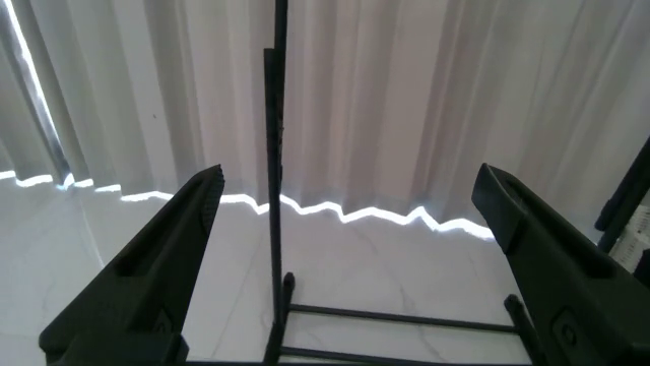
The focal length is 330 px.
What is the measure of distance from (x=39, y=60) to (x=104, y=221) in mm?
611

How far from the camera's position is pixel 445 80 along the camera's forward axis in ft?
3.31

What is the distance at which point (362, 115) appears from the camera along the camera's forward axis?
109.3 cm

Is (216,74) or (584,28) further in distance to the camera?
(216,74)

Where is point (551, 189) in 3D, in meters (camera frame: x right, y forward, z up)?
(0.758, 1.089, -0.011)

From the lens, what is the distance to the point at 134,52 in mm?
1051

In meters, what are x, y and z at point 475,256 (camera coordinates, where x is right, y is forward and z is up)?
(0.570, 1.231, -0.263)

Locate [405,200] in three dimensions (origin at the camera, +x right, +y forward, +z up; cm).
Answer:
(31.7, 126.9, -5.7)

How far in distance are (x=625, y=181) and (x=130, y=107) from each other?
56.98 inches

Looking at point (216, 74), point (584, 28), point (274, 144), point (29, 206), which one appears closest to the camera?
point (274, 144)

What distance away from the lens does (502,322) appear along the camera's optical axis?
1014mm

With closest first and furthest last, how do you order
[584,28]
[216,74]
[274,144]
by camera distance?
[274,144] → [584,28] → [216,74]

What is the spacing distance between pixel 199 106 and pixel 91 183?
2.160ft

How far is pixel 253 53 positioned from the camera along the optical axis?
992 mm

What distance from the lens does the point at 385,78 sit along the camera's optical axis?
1.04 m

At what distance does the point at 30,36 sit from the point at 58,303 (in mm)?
900

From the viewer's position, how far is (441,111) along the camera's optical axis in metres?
1.06

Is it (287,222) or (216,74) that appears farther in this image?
(287,222)

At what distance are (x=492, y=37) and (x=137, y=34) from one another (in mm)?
1060

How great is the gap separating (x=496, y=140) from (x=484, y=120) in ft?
0.27

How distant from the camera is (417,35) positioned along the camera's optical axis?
0.94 m

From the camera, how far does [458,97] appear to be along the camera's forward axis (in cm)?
103.9

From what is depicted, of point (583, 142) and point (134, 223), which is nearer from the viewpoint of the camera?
point (583, 142)
